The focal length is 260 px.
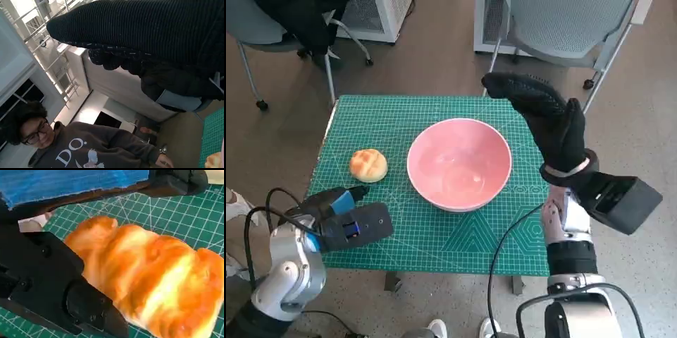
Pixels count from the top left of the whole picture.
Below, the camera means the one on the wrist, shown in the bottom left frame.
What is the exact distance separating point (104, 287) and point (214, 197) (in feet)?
0.397

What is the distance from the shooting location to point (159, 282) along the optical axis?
139 millimetres

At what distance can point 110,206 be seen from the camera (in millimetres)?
243

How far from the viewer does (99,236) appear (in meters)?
0.173

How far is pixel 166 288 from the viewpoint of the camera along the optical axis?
0.137m

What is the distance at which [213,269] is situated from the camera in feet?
0.452

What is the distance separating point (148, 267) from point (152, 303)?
0.068 ft

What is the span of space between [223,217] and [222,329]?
0.085 metres

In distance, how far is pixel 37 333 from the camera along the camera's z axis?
0.205 m

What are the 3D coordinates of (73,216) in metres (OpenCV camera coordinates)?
(-0.037, -0.036, 0.254)

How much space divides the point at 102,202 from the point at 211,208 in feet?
0.338

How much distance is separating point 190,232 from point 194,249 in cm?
1.5

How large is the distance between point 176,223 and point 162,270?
0.076 meters

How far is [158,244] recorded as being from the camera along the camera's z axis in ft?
0.508

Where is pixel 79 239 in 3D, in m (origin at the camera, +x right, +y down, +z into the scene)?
(-0.021, -0.010, 0.175)

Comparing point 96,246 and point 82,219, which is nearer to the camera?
point 96,246

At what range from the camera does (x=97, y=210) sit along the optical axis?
9.71 inches

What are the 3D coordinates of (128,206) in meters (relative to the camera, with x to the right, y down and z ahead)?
(0.015, -0.044, 0.235)

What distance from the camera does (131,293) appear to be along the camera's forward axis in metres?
0.145
